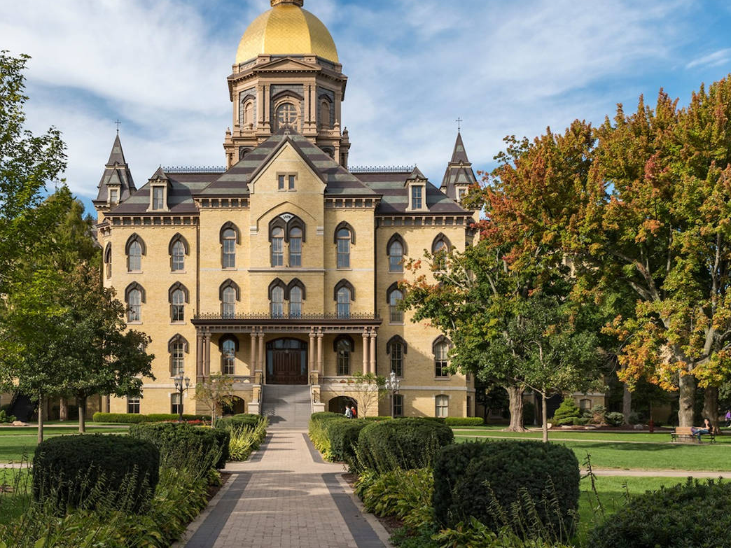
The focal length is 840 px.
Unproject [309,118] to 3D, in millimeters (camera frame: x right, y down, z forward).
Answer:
(-4231, -11591, 63041)

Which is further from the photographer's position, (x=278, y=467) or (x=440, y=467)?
(x=278, y=467)

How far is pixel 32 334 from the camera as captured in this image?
15143 mm

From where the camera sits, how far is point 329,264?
5449 centimetres

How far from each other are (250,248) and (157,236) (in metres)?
6.38

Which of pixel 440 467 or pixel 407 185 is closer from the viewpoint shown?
pixel 440 467

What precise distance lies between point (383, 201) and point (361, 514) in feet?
147

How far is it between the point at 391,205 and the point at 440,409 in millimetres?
13902

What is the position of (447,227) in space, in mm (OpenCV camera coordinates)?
(5245, -3073, 56446)

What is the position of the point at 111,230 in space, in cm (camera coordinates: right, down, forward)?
(-1676, -288, 5428)

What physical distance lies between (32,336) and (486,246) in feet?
60.1

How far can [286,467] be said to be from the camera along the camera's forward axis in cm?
2191

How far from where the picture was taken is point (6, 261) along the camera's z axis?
48.2 ft

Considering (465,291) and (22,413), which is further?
(22,413)

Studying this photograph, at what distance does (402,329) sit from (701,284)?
2591cm

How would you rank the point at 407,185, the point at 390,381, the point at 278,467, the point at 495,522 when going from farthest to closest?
the point at 407,185
the point at 390,381
the point at 278,467
the point at 495,522

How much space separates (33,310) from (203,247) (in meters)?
40.0

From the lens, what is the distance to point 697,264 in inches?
1182

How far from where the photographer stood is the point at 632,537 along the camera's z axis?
14.8 feet

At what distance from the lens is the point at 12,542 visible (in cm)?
696

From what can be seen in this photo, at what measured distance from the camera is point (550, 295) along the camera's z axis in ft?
96.7

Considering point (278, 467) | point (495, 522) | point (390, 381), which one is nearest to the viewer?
point (495, 522)

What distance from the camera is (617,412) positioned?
6404cm
